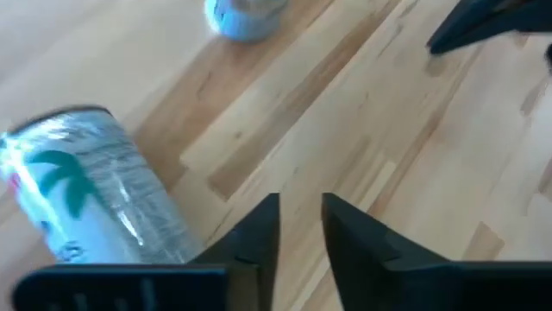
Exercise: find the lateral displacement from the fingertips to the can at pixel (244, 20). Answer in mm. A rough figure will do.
left 33

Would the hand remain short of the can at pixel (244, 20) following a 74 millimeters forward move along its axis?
yes

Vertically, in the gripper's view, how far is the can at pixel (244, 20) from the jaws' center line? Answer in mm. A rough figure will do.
up 78

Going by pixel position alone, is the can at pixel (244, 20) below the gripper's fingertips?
no

